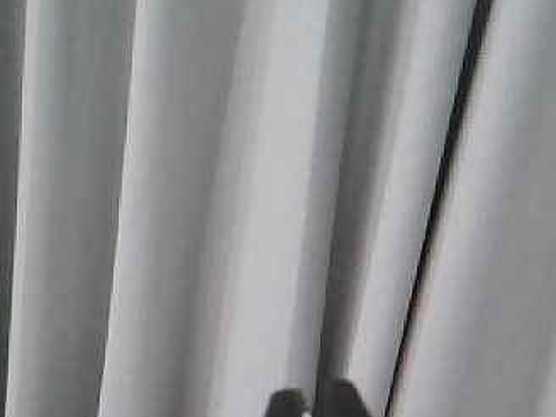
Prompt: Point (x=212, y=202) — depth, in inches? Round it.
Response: Around 28 in.

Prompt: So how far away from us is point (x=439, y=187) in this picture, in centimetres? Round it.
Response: The camera is 65 cm from point (x=439, y=187).

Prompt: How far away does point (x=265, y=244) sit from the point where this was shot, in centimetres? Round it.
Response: That's 67 cm.

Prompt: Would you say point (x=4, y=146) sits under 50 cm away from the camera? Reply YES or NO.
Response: NO

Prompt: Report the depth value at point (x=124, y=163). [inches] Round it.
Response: Roughly 26 in.

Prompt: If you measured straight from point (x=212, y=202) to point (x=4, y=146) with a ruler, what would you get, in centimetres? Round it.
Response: The distance is about 19 cm.

